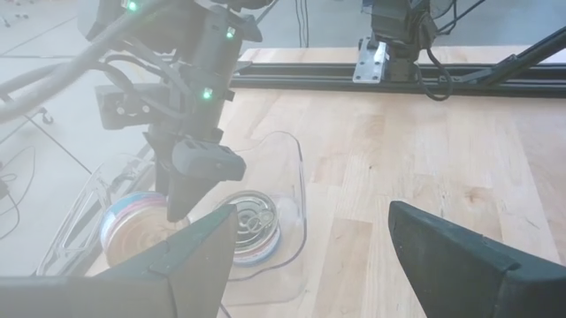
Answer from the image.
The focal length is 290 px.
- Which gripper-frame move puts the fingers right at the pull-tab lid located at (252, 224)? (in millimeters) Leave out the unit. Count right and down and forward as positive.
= [-52, +140, +212]
